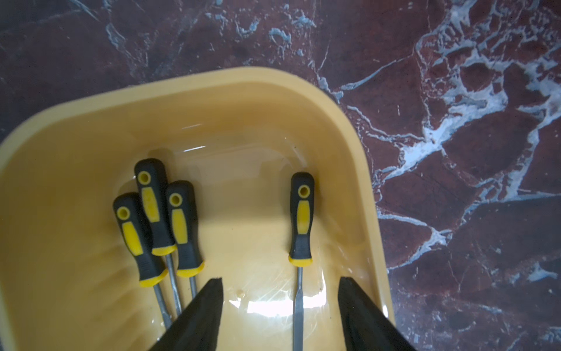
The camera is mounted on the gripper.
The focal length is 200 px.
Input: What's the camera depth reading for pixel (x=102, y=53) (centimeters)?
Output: 14.0cm
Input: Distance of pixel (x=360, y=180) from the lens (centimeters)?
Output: 8.3cm
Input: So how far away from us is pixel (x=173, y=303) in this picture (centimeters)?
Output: 14.5cm
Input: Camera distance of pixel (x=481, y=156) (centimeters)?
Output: 15.4cm
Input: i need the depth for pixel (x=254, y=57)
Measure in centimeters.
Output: 14.5cm
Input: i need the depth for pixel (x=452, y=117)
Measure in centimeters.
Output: 15.2cm
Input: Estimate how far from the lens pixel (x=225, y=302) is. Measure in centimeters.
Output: 14.7cm
